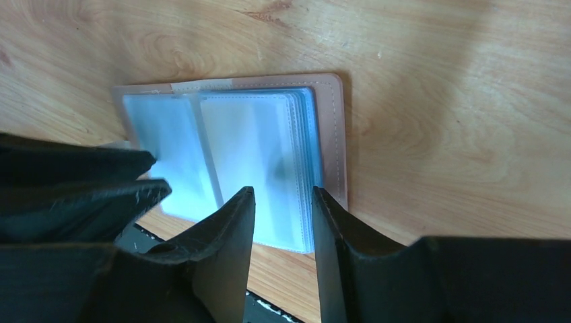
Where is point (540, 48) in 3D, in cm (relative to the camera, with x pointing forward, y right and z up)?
(9.7, 8.7, 3.8)

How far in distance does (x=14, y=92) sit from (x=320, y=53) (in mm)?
297

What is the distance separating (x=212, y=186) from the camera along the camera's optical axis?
0.18 metres

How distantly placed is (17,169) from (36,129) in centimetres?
16.5

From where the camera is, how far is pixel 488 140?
115 millimetres

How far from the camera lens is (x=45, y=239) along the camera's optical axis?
0.14 m

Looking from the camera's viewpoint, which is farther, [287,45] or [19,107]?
[19,107]

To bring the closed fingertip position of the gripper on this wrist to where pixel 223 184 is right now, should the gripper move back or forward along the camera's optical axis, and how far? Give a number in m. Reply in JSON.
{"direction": "forward", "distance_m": 0.027}

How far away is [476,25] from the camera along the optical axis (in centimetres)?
10.2

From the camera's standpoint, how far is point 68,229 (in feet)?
0.49

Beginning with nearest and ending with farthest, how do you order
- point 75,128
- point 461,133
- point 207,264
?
point 207,264 < point 461,133 < point 75,128

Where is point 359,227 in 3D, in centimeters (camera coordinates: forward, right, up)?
(9.1, 2.4, -2.1)

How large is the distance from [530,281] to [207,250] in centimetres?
6.1

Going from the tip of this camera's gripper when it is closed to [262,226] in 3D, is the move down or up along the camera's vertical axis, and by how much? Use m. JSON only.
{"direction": "down", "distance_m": 0.022}

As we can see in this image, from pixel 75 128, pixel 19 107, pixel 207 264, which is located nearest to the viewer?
pixel 207 264

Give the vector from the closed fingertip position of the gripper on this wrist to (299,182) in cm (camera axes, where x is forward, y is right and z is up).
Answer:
(0.1, 1.5, 0.7)

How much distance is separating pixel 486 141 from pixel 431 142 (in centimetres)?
2.0

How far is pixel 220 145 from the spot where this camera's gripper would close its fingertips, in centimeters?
4.1

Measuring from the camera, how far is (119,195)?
0.521 ft

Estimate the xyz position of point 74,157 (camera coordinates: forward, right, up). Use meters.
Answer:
(0.162, -0.118, 0.001)

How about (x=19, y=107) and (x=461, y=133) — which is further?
(x=19, y=107)

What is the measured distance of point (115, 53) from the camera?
0.610 ft

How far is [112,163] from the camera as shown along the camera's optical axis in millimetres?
178

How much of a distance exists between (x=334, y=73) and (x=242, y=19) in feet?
0.17

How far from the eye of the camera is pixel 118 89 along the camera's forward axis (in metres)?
0.20

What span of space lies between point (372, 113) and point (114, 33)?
16.4cm

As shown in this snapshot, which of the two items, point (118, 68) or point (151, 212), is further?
point (151, 212)
